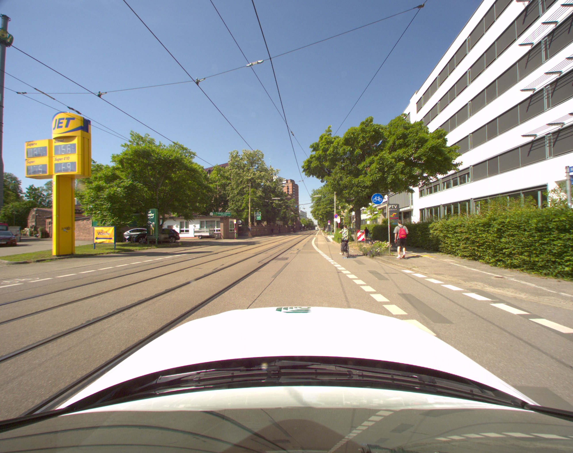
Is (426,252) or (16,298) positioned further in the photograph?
(426,252)

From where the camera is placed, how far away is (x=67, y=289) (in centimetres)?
586

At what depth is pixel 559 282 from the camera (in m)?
5.27

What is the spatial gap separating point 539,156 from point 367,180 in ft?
41.3

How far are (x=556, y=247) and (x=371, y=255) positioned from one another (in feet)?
21.0

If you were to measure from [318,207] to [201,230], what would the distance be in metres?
36.4

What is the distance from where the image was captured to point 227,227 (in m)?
34.2

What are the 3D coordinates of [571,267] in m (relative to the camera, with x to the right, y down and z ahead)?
(7.25, 1.07, 5.53)

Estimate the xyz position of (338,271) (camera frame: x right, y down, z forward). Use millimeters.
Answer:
(1656, 1574, 7441)

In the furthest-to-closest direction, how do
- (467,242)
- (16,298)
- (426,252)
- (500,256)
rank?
1. (426,252)
2. (467,242)
3. (500,256)
4. (16,298)

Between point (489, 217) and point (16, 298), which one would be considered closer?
point (16, 298)

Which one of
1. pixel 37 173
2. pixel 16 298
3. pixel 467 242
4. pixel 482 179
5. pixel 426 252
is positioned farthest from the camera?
pixel 482 179

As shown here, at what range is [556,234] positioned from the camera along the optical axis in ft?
18.5

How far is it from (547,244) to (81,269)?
1643 centimetres

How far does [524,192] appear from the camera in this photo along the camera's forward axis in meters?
15.4

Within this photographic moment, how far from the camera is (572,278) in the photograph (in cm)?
545

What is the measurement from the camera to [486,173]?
735 inches

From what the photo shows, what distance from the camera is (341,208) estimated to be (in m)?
52.6

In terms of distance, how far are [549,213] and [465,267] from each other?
8.52ft

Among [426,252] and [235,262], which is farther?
[426,252]

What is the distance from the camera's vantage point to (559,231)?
5.69m

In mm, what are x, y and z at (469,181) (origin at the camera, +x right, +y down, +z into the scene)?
(17453, -4198, 20923)

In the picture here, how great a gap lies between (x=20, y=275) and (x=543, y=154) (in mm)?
28048
